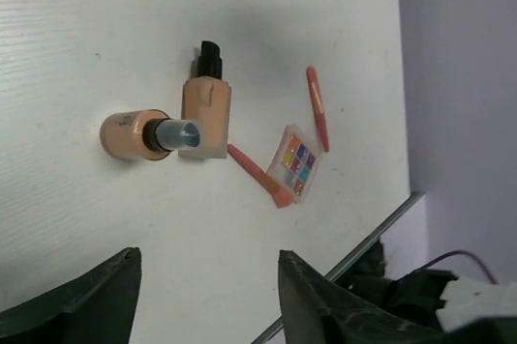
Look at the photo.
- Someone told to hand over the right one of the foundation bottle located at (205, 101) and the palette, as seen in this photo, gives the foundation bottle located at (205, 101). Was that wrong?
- Yes.
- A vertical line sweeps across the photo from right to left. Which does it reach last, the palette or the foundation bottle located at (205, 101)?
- The foundation bottle.
